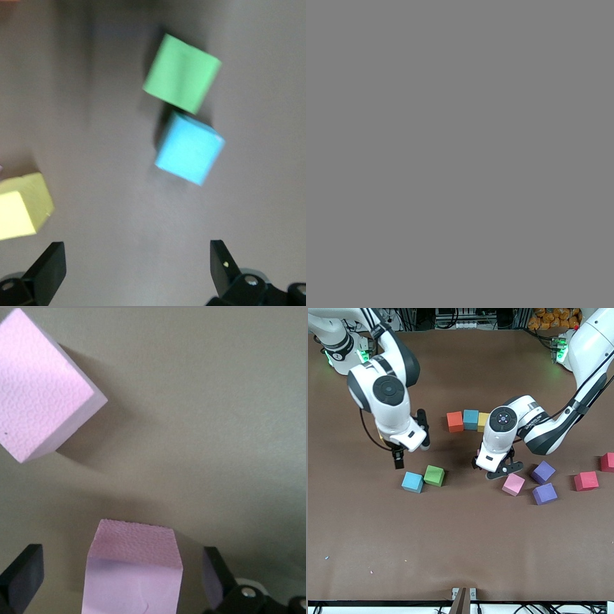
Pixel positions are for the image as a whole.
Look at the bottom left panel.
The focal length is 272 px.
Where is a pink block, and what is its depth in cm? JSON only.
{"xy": [131, 571], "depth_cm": 16.6}
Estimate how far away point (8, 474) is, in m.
0.22
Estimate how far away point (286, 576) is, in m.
0.23
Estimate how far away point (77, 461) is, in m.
0.22
